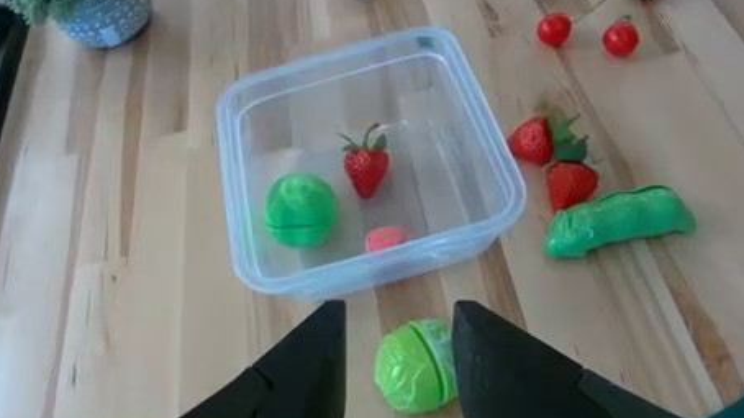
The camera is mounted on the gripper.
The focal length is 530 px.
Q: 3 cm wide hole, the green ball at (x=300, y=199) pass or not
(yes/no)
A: no
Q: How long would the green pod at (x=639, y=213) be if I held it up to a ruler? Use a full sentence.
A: Measured end to end, the green pod at (x=639, y=213) is approximately 8.4 cm.
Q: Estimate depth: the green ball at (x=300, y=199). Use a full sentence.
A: The z-distance from the camera to the green ball at (x=300, y=199) is 34.9 cm.
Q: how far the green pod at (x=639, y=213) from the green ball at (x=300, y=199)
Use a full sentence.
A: As the crow flies, the green pod at (x=639, y=213) to the green ball at (x=300, y=199) is 21.1 cm.
